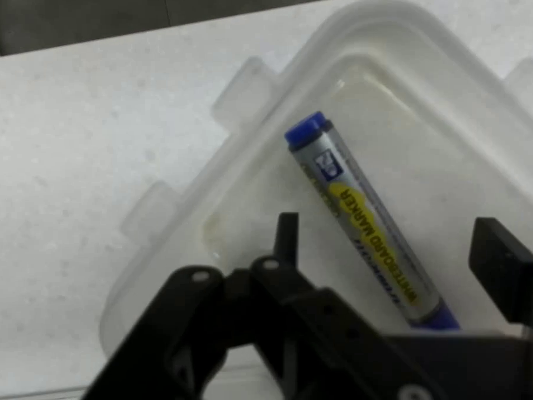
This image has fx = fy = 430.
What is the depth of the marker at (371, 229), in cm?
16.8
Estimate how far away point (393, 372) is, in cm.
7.4
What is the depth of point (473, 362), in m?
0.088
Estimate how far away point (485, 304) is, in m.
0.194
